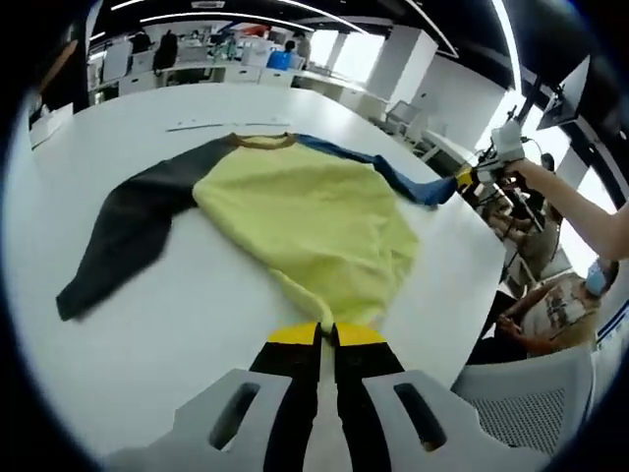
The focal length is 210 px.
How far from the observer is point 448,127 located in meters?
3.550

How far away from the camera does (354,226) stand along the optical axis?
24.0 centimetres

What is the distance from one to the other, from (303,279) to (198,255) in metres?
0.100

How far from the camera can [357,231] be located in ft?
0.753

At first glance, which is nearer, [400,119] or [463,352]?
[463,352]

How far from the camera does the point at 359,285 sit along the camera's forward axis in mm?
164

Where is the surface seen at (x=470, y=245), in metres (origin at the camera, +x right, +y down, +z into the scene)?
(0.308, 0.024, 0.359)

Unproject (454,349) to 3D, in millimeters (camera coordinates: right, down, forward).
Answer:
(153, 135, 180)

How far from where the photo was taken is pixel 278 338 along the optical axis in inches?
3.42

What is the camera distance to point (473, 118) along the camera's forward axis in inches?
120.78

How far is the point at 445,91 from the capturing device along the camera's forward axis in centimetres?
325.2

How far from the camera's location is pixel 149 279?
0.426ft

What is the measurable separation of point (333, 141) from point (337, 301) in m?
0.411

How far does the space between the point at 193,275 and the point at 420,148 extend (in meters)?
2.696

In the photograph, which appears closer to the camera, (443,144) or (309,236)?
(309,236)

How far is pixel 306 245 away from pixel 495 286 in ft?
1.258

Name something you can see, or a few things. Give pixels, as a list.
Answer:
- white table (147,324)
- seated person (550,315)

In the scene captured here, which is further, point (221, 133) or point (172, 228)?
point (221, 133)
